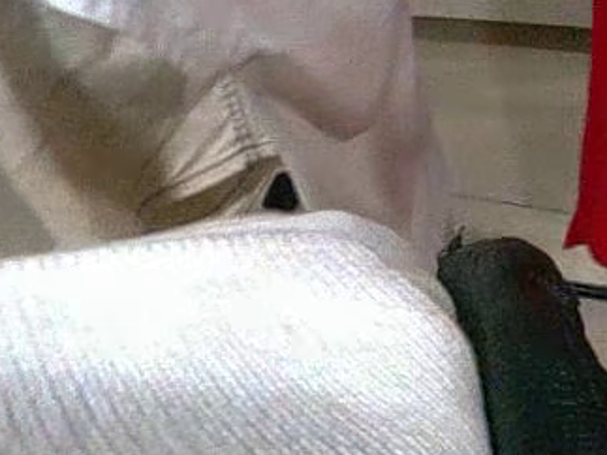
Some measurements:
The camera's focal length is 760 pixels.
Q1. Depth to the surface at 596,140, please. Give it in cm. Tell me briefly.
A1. From where the picture was taken, the surface at 596,140 is about 56.4 cm away.

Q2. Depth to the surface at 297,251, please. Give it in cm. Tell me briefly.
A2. From where the picture was taken, the surface at 297,251 is about 8.0 cm away.

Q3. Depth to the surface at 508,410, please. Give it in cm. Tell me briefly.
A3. From where the picture was taken, the surface at 508,410 is about 6.4 cm away.

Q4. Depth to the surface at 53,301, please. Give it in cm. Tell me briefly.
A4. From where the picture was taken, the surface at 53,301 is about 7.7 cm away.

